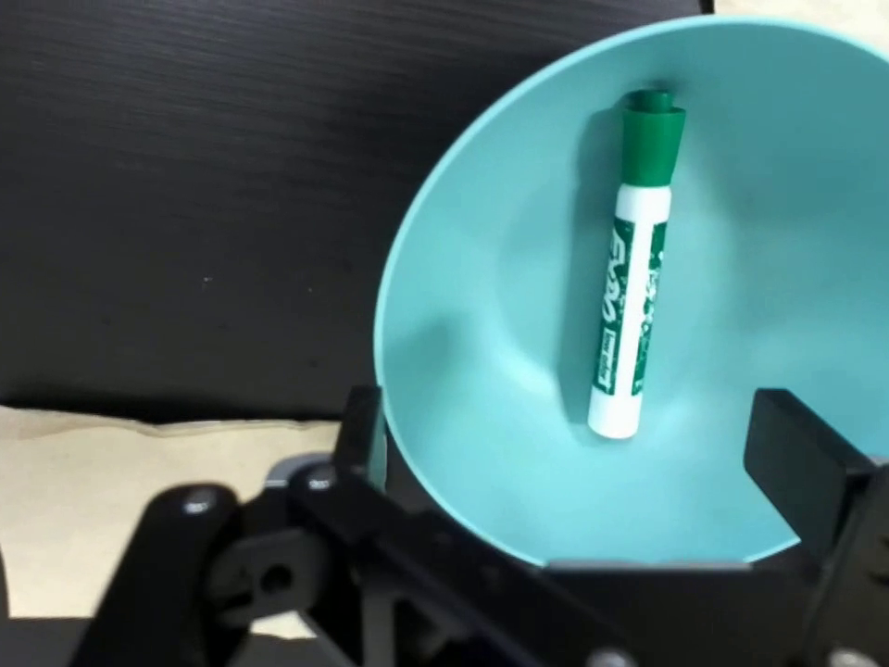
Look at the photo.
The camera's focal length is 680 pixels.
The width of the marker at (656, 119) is 16 millimeters.
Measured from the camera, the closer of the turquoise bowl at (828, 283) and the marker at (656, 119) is the marker.
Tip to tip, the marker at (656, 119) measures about 117 millimeters.
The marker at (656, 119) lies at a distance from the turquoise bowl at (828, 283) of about 93 millimeters.
